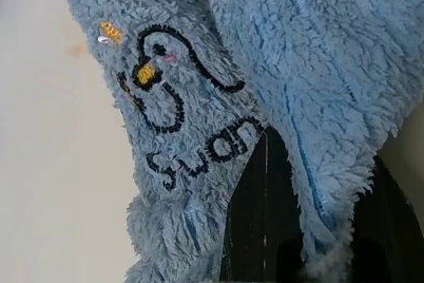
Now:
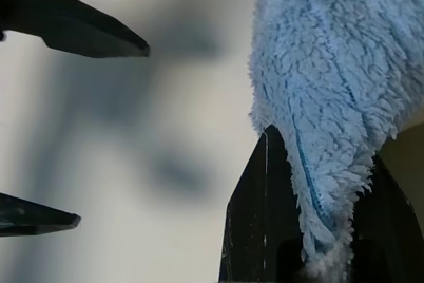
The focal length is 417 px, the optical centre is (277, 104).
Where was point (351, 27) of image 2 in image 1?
moved
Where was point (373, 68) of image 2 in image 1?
moved
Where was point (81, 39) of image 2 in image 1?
out of view
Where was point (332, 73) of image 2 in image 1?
moved
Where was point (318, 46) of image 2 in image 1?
moved
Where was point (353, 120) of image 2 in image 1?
moved
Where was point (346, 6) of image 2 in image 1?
moved
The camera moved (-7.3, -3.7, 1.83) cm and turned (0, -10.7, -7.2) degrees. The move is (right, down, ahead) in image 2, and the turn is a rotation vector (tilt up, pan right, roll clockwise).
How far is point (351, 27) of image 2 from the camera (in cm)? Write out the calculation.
Same point in image 1: it moved, so can't triangulate
Depth ≈ 8.7 cm
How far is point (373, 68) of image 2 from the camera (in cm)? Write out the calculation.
Same point in image 1: it moved, so can't triangulate
Depth ≈ 8.3 cm
